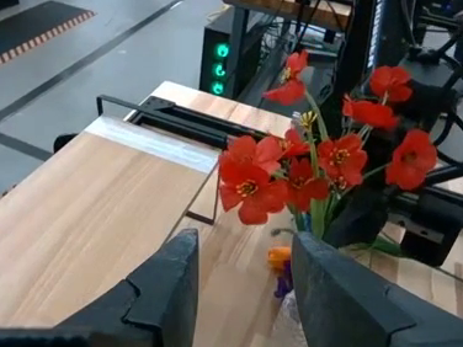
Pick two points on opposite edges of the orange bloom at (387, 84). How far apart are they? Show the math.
True span ~ 3.2 cm
Endpoints: (370, 84), (406, 84)
Apparent span = 406 - 370 = 36 px
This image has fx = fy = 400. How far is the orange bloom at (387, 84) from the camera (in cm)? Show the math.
Distance from the camera = focal length * true span / apparent span = 400 * 3.2 / 36 = 35.6 cm
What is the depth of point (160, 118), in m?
0.835
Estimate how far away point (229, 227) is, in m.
0.663
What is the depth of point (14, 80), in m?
2.455
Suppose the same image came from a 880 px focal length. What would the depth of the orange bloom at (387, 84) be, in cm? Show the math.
Distance from the camera = focal length * true span / apparent span = 880 * 3.2 / 36 = 78.2 cm
